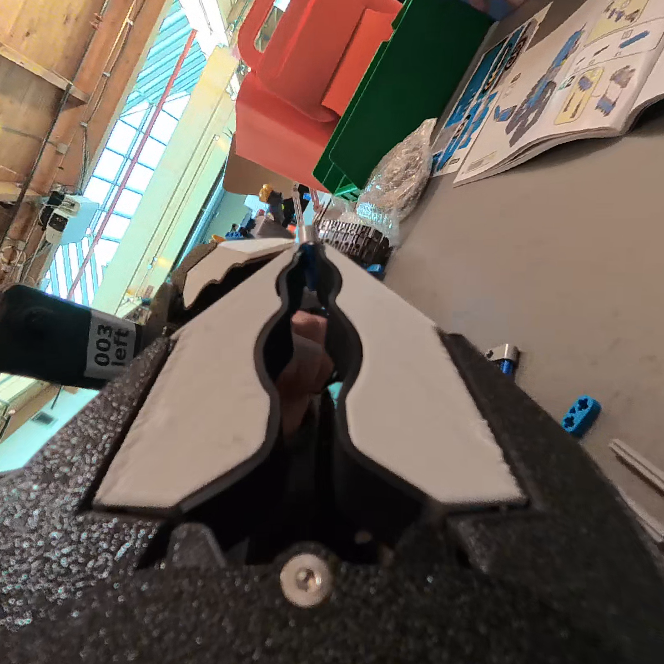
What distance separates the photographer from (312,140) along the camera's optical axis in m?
0.76

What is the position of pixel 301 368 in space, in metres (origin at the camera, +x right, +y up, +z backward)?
(-0.019, -0.020, -0.263)

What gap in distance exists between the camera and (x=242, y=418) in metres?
0.08

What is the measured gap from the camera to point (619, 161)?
0.21 meters

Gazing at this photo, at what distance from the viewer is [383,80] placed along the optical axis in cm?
52.6

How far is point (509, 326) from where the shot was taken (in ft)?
0.77

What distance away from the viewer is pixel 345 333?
9.9 centimetres

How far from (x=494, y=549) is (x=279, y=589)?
28 mm

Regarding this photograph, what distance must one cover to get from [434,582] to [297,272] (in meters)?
0.08

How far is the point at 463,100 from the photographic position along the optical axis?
494 mm

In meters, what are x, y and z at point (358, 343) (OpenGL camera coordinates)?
(0.005, -0.002, -0.094)

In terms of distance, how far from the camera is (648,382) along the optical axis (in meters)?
0.15

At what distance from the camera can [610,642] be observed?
0.178 ft

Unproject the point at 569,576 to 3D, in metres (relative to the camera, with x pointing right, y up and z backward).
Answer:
(0.029, -0.030, -0.060)
